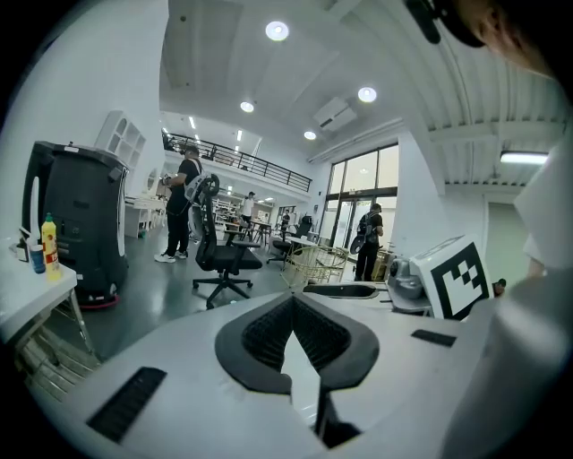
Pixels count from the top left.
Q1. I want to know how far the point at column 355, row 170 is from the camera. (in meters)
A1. 4.754 m

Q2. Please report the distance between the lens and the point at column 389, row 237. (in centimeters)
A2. 327.1 cm

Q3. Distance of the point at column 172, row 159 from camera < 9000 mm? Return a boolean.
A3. True

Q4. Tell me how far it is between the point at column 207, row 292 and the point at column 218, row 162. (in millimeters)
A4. 5079 mm

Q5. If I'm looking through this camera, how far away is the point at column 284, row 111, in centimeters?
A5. 426.4 cm

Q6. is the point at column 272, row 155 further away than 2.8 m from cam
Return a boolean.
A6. True

